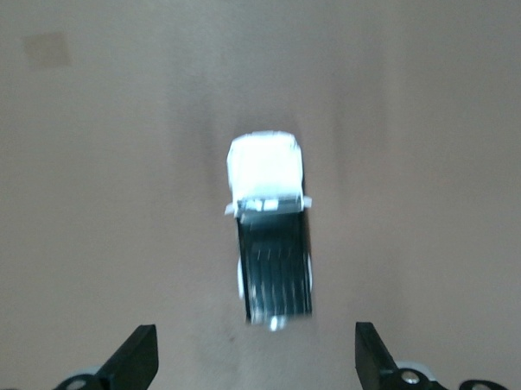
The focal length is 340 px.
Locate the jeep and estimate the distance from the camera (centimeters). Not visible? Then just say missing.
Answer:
(270,244), 22.4 centimeters
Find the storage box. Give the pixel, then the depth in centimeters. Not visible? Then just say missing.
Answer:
missing
